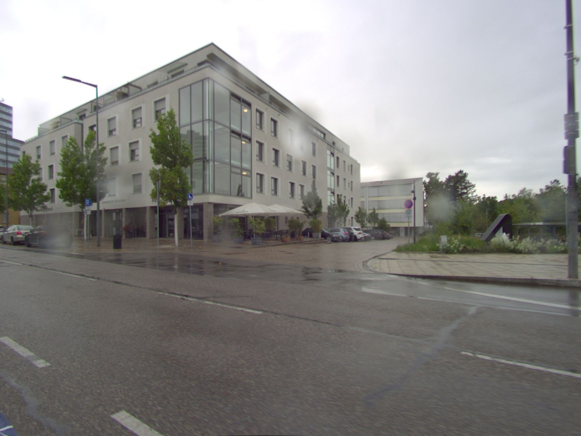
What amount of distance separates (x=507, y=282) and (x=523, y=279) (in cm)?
35

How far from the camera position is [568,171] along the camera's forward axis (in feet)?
30.9

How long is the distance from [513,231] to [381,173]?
40.8ft

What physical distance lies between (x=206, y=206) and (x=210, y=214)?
0.74m

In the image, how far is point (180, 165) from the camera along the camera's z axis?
2229cm

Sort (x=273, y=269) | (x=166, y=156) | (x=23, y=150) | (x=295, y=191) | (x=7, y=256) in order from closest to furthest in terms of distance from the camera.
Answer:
1. (x=273, y=269)
2. (x=7, y=256)
3. (x=166, y=156)
4. (x=295, y=191)
5. (x=23, y=150)

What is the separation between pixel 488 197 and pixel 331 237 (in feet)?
121

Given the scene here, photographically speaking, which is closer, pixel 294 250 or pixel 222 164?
pixel 294 250

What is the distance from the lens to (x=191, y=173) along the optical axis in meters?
28.3

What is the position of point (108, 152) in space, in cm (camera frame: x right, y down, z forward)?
(-1862, -654, 3582)

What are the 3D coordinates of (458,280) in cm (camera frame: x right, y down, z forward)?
(458, 168, 1035)

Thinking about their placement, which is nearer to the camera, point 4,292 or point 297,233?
point 4,292

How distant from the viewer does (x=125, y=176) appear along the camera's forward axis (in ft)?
111

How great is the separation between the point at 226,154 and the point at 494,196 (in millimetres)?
45996

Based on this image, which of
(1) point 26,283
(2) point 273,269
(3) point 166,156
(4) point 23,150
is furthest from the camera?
(4) point 23,150

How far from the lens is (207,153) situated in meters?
27.5

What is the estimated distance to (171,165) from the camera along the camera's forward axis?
2221cm

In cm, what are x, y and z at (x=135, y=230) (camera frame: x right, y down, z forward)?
(-1550, 117, 3516)

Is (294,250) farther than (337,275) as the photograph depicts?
Yes

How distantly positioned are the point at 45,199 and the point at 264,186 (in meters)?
24.3

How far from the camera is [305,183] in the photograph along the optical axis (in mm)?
46273

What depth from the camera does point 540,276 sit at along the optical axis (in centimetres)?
956

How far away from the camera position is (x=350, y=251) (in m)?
22.3
